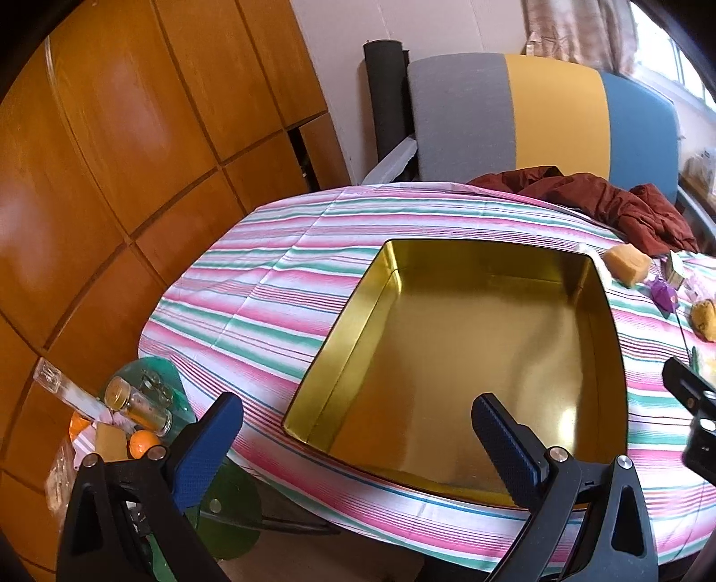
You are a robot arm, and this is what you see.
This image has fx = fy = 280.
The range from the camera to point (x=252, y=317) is 0.404 m.
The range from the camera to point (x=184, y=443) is 0.068 m.
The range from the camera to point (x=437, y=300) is 0.329 m.
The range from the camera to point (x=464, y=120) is 0.750 m.
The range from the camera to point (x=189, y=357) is 0.370 m.
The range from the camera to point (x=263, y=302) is 0.424 m.
